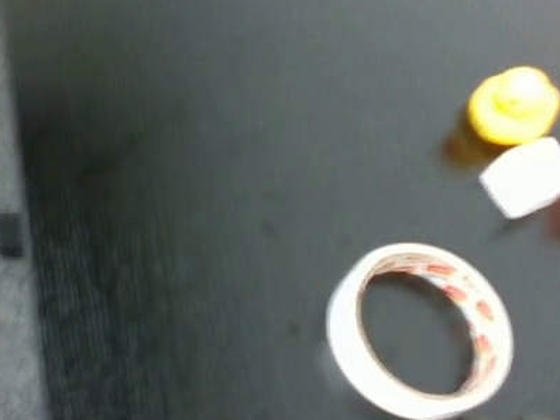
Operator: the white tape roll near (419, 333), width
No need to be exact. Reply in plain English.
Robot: A gripper closing on the white tape roll near (419, 333) needs an opening of about 91 mm.
